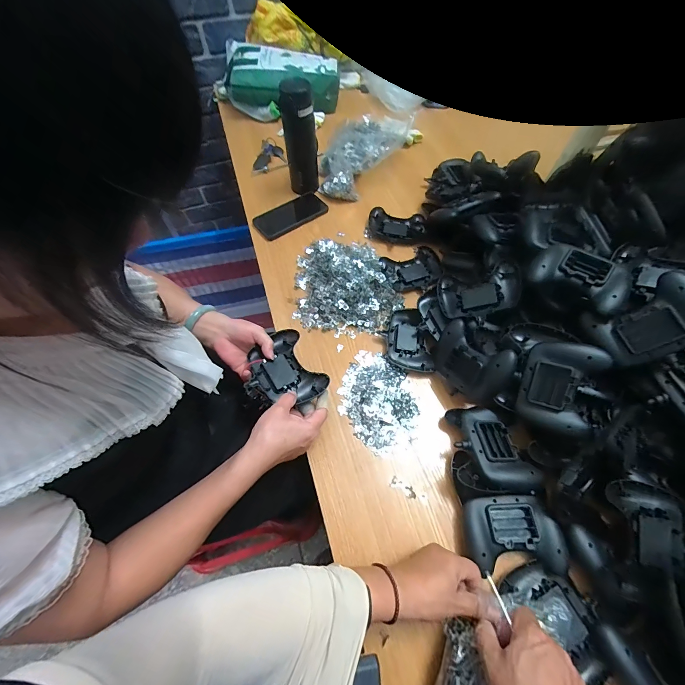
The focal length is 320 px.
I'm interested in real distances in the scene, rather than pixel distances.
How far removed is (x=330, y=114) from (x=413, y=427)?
992mm

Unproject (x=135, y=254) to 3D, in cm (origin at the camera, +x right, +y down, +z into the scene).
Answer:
(-85.0, -36.1, 131.6)

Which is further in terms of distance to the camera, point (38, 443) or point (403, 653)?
point (403, 653)

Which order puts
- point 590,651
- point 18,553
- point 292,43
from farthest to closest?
1. point 292,43
2. point 590,651
3. point 18,553

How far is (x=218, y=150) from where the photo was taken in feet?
4.70

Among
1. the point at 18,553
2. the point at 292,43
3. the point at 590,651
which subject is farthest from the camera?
the point at 292,43

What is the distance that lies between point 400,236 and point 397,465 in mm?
479

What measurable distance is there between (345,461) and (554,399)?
30.1 centimetres

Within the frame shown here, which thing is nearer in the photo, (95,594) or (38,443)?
(38,443)

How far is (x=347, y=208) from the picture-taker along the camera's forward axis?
2.549ft

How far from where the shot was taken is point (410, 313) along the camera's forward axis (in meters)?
0.60

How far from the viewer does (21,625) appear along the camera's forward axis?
25.5cm

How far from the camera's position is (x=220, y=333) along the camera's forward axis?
51.1cm

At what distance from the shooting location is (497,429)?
46.4 centimetres

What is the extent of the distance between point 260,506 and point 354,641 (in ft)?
1.08

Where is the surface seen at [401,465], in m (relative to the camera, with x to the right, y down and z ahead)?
(0.089, 0.184, 0.478)

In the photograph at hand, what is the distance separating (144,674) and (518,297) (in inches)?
21.67

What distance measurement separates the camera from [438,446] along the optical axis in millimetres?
496

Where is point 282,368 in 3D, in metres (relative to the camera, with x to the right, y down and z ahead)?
(-0.092, 0.040, 0.492)

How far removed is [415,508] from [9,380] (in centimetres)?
45.5

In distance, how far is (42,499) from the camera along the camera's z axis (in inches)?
10.15

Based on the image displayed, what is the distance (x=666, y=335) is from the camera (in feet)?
1.28

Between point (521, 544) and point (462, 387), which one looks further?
point (462, 387)
